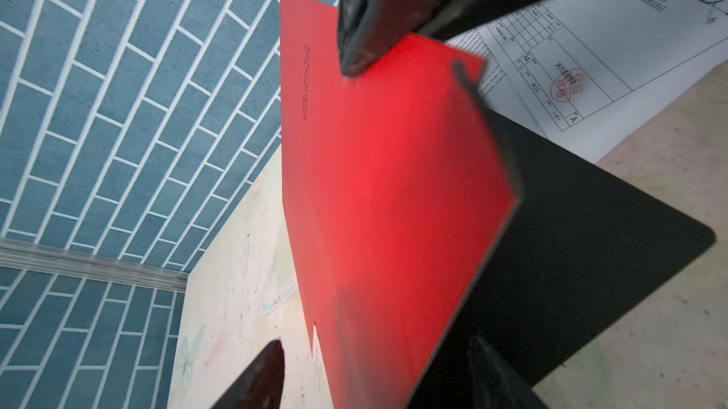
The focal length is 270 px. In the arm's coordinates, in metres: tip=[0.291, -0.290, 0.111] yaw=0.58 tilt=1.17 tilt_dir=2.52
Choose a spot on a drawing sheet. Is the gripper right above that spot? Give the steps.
Drawing sheet: pixel (596, 55)
Going straight down, the gripper lands at: (480, 358)
Offset right in the image ≈ 0.117 m
Offset up in the image ≈ 0.158 m
Image right, in the arm's axes = (cos(yaw), sin(yaw)) = (cos(0.58), sin(0.58)) = (0.836, 0.548)
Image up, in the arm's axes = (-sin(yaw), cos(yaw)) = (-0.548, 0.836)
Move = offset right · image right + offset up · image up = 0.117 · (0.836, 0.548) + 0.158 · (-0.548, 0.836) = (0.011, 0.196) m
Goal = tip + move = (0.291, -0.290) + (0.011, 0.196) = (0.302, -0.094) m
Length of the move = √(0.011² + 0.196²) = 0.196 m
Lined up (within 0.02 m)? 0.196 ≥ 0.02, so no
